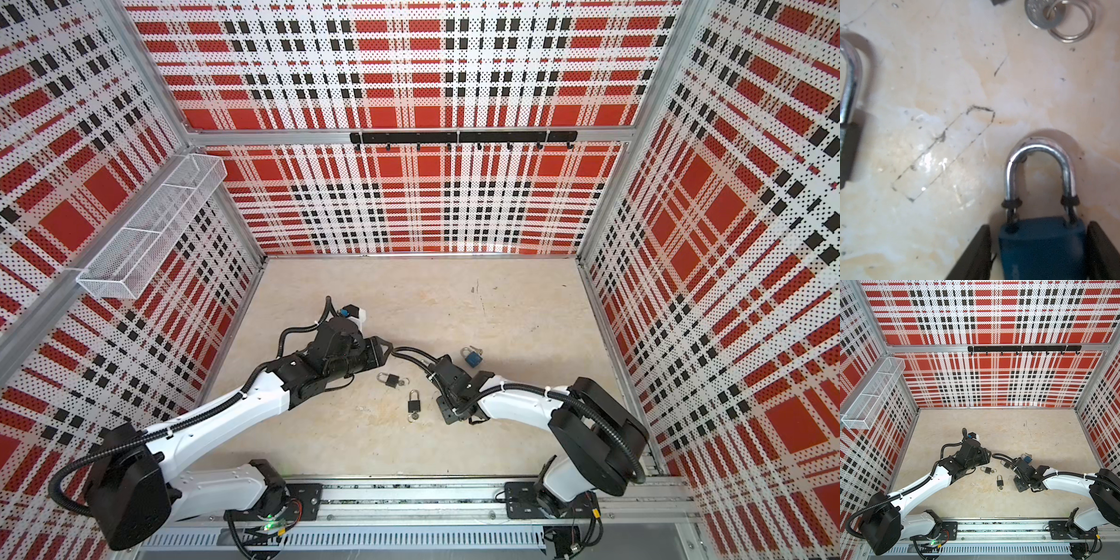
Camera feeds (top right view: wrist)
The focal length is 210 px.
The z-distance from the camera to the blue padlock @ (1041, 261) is 8.1 cm.
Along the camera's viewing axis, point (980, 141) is 9.7 cm out.
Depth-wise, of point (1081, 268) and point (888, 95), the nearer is point (1081, 268).
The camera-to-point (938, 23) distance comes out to 9.1 cm.
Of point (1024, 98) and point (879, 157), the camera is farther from point (879, 157).
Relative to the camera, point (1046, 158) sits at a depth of 9.1 cm.
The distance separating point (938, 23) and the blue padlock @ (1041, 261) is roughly 10.0 cm.
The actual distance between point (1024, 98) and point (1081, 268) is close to 7.0 cm.
